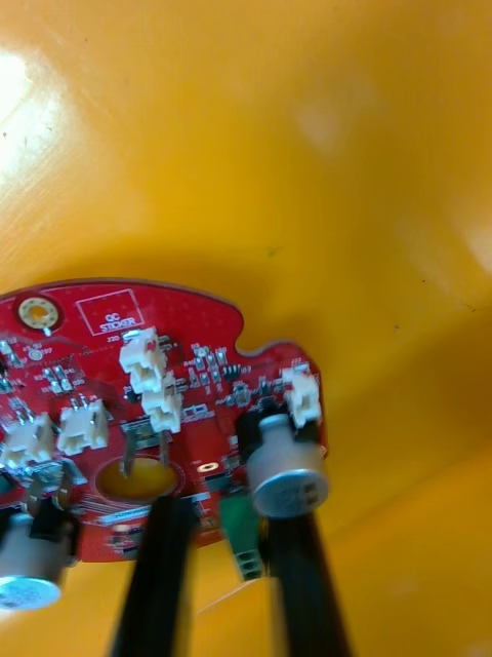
(1) how far between the spot at [382, 91] and the spot at [21, 518]
I need it in centimetres.
Solution: 11
(2) hey which is further back, the spot at [283, 281] or the spot at [55, 25]
Solution: spot at [283, 281]
(3) Give me the range from the camera to the board at pixel [195, 329]. I need it in centimetres.
Solution: 7
(4) What's the depth to the spot at [65, 425]? I need it in centimetres.
Solution: 8
(5) Tell me the distance from the camera to the spot at [263, 644]. I need it in centimetres.
Solution: 11
(6) Quick check: how far is the spot at [349, 361] from the board at pixel [195, 329]? I need it in centimetres.
Solution: 4
